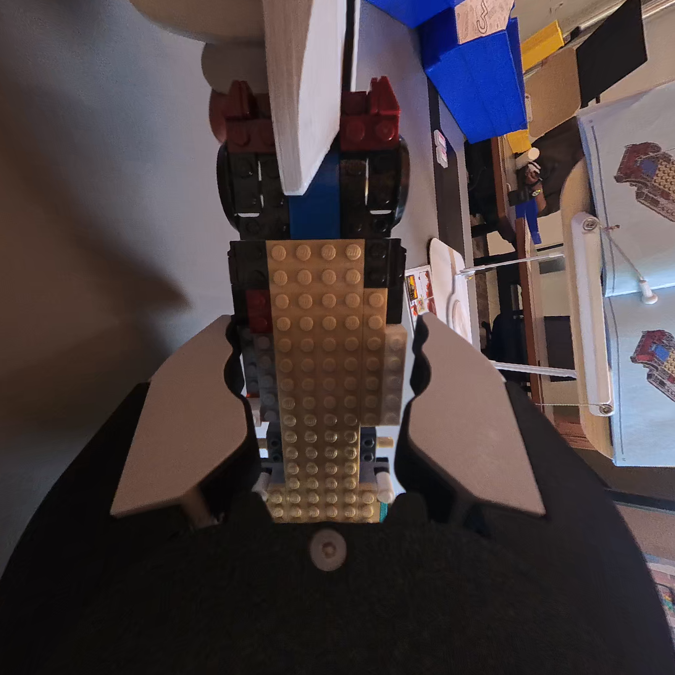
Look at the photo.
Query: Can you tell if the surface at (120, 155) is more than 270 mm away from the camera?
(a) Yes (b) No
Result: b
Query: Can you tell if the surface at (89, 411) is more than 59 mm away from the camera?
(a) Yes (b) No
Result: a
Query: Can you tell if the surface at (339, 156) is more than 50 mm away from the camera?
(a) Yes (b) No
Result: a
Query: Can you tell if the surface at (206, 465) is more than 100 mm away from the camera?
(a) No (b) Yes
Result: a
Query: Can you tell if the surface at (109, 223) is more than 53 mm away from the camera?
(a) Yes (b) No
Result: a
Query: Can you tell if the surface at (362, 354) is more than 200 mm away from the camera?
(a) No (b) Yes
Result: a
